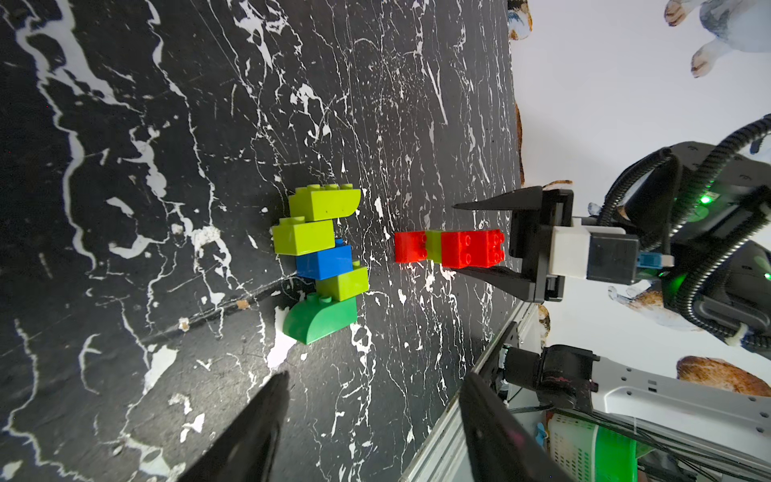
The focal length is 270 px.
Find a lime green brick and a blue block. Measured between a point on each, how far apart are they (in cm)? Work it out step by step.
Lime green brick: at (330, 201), depth ~ 19.2 cm
Blue block: at (319, 265), depth ~ 18.5 cm
Difference across the image ~ 4.2 cm
Depth difference = 19.2 - 18.5 = 0.7 cm
Total distance = sqrt(difference across the image**2 + depth difference**2) = sqrt(4.2**2 + 0.7**2) = 4.3 cm
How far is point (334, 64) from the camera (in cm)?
23.3
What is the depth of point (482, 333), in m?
0.47
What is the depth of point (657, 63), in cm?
50.1
